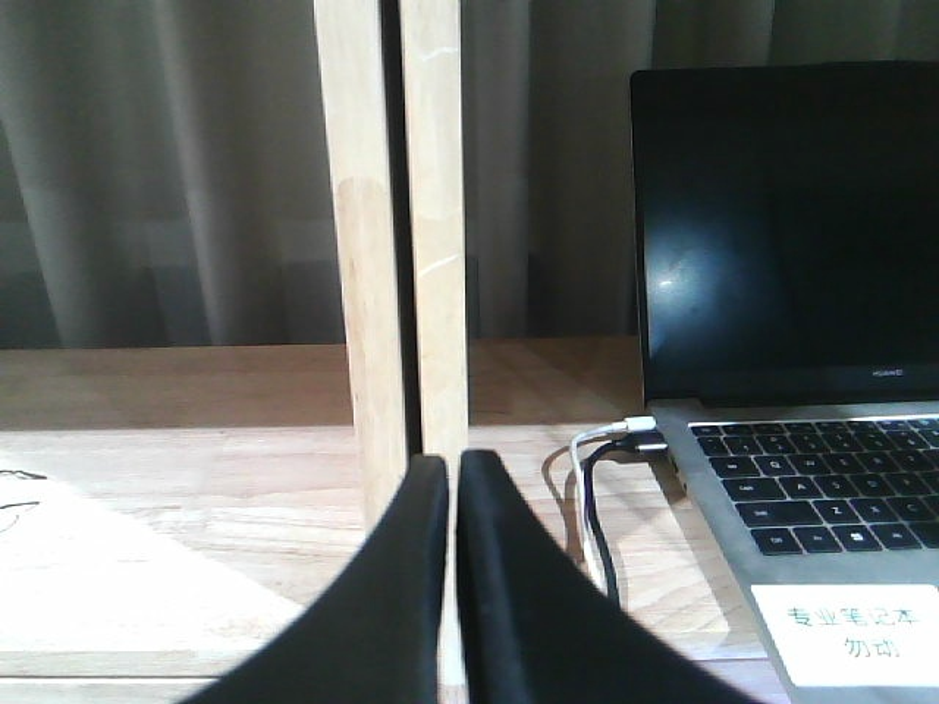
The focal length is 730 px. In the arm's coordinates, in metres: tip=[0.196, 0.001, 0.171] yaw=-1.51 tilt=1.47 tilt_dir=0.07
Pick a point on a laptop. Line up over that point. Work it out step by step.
Laptop: at (787, 179)
Going straight down, the gripper lands at: (452, 505)
Gap right in the picture ≈ 0.215 m
Gap up in the picture ≈ 0.362 m
Picture right, in the arm's axes = (cos(yaw), sin(yaw)) = (cos(-1.51), sin(-1.51)) = (0.061, -0.998)
Picture up, in the arm's axes = (-sin(yaw), cos(yaw)) = (0.998, 0.061)
Move = gap right × picture right + gap up × picture up = 0.215 × (0.061, -0.998) + 0.362 × (0.998, 0.061) = (0.374, -0.192) m
New position = tip + move = (0.196, 0.001) + (0.374, -0.192) = (0.570, -0.191) m
Length of the move = √(0.374² + (-0.192)²) = 0.420 m
Lined up to begin with (within 0.02 m)? 0.420 ≥ 0.02, so no
